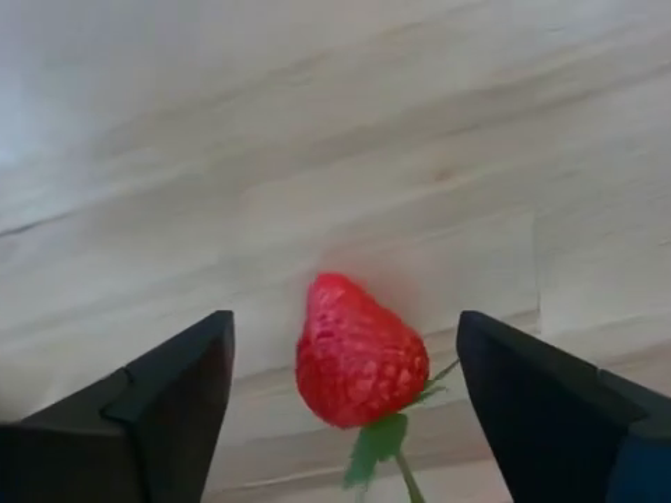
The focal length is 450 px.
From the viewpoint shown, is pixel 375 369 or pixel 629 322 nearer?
pixel 375 369

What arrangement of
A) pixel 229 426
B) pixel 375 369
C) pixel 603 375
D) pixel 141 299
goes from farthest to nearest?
pixel 229 426, pixel 141 299, pixel 375 369, pixel 603 375

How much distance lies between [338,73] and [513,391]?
0.07 meters

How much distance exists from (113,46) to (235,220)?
4.3 centimetres

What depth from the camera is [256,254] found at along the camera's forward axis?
0.11 metres

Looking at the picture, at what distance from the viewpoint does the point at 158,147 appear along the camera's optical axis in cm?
9.6

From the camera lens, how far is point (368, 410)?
0.10m

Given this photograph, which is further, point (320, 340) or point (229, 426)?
point (229, 426)

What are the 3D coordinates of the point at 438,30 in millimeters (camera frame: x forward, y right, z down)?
(87, 19, -42)

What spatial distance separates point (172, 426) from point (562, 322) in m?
0.11

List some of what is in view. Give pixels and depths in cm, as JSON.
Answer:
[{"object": "red toy strawberry", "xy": [352, 366], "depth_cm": 9.9}]

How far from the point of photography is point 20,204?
0.10m

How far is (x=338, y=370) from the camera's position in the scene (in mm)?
100

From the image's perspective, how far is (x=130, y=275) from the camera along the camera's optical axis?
115 millimetres

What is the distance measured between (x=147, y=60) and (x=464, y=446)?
0.15 m

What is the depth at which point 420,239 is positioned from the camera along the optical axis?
0.370ft

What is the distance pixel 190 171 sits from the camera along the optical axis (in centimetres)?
10.0

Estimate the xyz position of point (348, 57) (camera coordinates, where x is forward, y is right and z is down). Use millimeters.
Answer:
(88, 3, -38)
